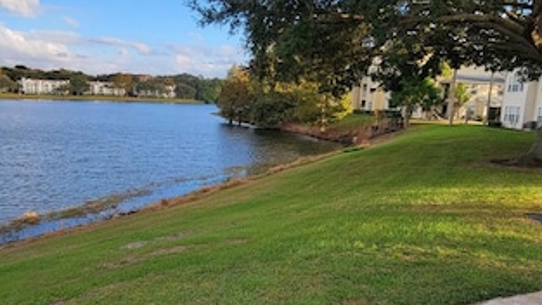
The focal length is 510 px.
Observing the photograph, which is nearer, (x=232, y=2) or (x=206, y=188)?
(x=232, y=2)

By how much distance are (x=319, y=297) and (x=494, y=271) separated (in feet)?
7.35

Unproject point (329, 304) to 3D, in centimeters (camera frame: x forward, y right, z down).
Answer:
(465, 52, 139)

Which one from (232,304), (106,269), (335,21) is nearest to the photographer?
(232,304)

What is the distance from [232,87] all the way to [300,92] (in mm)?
21535

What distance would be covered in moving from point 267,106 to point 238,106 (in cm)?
1077

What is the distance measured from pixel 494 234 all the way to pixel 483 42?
9.46 meters

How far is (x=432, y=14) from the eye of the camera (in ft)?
35.5

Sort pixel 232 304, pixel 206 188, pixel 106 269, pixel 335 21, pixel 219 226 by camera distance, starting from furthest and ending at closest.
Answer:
pixel 206 188 → pixel 335 21 → pixel 219 226 → pixel 106 269 → pixel 232 304

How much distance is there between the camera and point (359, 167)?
19.0 meters

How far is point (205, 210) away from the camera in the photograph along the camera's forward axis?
14.0 meters

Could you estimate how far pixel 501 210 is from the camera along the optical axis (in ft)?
29.6

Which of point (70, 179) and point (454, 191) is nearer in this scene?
point (454, 191)

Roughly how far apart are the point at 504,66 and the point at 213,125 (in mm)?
55914

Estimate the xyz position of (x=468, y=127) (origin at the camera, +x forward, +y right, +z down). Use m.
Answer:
(39.05, 14.35, -1.78)

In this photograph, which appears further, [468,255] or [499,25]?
[499,25]

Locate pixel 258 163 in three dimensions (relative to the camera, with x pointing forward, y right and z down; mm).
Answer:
(31600, -858, 732)

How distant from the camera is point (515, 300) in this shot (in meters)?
4.92

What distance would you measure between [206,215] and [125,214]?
183 inches

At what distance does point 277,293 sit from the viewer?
16.3 ft

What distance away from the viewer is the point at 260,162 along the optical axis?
107 feet

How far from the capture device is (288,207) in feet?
40.4

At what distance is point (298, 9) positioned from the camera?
12.0m
